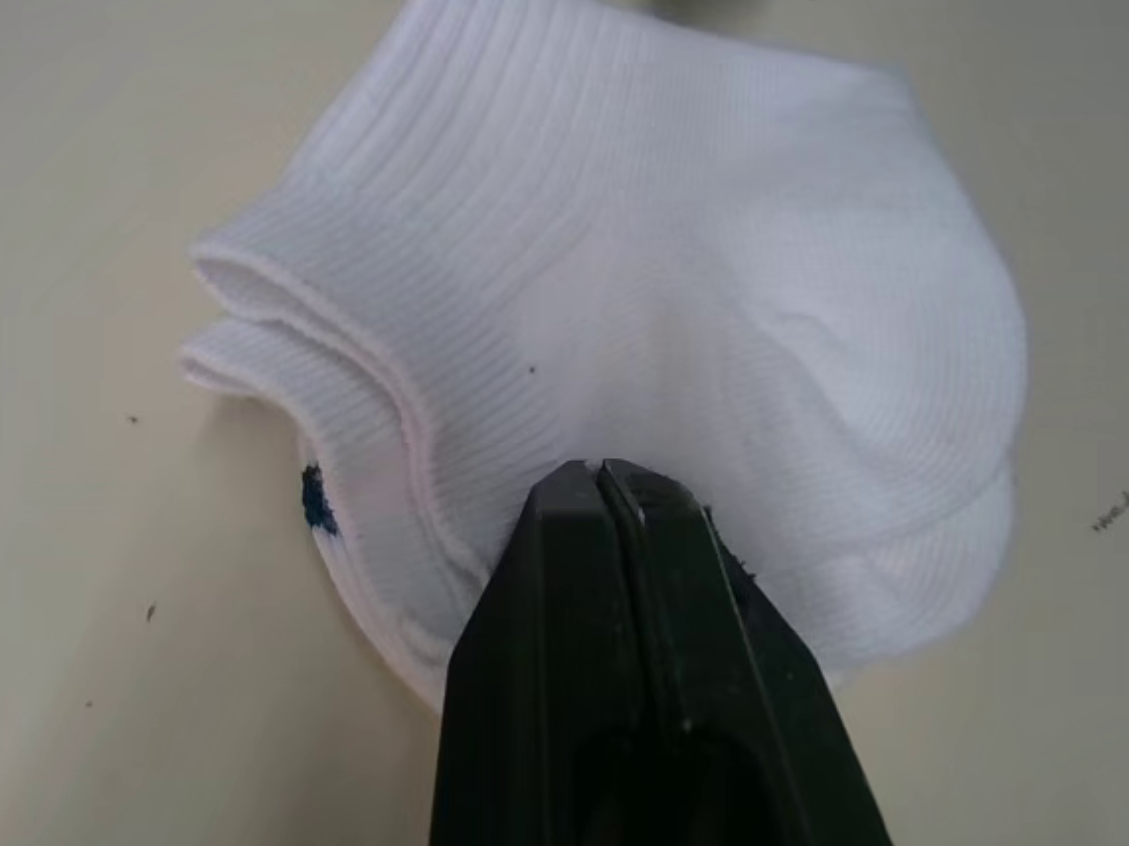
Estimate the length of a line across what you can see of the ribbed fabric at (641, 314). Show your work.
True size ≈ 11.0 cm
Opposite edges: (187, 353), (1009, 284)
Size in the image = √((1009 − 187)² + (353 − 284)²) = 825 px
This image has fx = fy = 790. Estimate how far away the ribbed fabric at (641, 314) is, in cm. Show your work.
Distance from the camera = focal length × true size ÷ size in the image = 790 × 11.0 ÷ 825 = 10.5 cm
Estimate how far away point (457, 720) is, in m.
0.06
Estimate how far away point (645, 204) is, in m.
0.11
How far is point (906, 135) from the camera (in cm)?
12.1
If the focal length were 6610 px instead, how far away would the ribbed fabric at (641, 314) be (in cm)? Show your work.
Distance from the camera = focal length × true size ÷ size in the image = 6610 × 11.0 ÷ 825 = 88.1 cm
